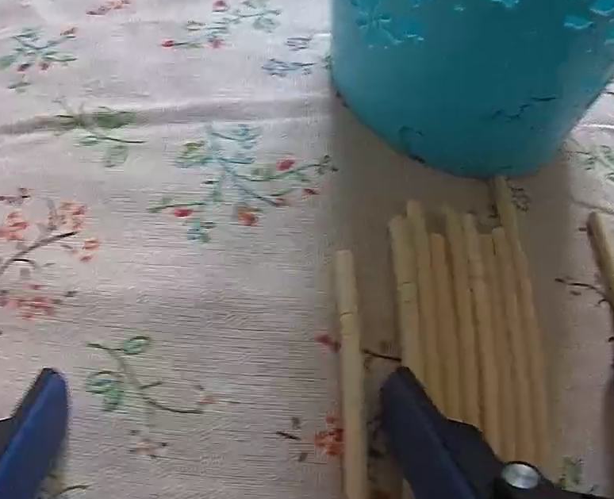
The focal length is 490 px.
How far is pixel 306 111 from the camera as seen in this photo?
0.170 m

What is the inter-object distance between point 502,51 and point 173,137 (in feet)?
0.356

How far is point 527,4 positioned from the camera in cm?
9.6

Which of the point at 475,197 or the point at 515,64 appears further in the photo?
the point at 475,197

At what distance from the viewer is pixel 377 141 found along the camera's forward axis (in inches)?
6.58

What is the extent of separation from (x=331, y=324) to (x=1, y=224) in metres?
0.109

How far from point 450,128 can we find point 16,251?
0.141 m

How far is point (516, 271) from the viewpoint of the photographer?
149 mm

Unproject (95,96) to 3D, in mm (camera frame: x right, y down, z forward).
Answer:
(-78, -58, 165)

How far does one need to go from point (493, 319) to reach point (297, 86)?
107 mm

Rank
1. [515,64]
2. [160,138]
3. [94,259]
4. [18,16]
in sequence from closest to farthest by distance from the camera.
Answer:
1. [515,64]
2. [94,259]
3. [160,138]
4. [18,16]

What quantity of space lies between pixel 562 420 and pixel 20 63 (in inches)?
9.48

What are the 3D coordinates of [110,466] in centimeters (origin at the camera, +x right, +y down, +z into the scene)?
(-4.8, 5.6, 10.9)

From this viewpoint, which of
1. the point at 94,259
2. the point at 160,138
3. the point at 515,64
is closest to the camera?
the point at 515,64

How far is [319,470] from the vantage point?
116 mm

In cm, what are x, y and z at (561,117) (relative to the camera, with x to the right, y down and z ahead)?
(8.2, -4.0, 13.5)

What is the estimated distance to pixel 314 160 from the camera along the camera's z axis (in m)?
0.160

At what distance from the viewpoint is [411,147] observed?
162 mm

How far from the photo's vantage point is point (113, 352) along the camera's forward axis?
4.86 inches

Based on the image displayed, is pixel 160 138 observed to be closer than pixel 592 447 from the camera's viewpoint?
No

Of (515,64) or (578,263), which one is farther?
(578,263)

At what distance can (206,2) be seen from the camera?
0.640 ft

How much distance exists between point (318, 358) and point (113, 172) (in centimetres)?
8.9
